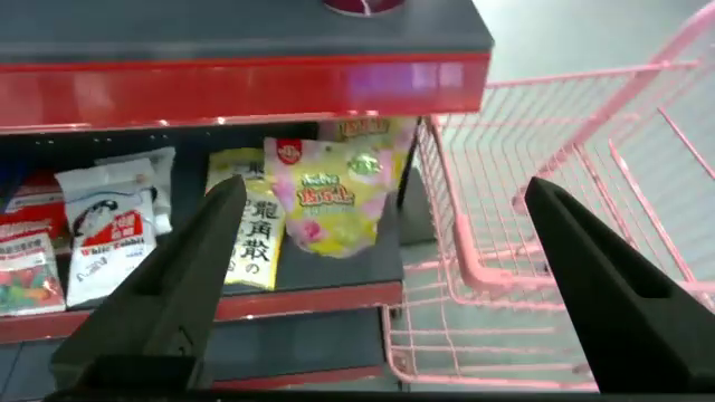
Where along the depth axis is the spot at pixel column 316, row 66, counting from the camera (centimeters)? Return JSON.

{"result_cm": 22.6}

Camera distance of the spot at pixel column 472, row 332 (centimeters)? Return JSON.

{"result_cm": 104.9}

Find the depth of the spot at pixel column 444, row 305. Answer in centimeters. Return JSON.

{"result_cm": 107.2}

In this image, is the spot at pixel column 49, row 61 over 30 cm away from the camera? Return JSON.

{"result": false}

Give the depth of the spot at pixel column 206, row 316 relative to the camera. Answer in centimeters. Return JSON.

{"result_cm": 9.2}

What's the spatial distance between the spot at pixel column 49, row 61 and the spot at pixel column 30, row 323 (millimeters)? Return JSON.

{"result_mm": 521}

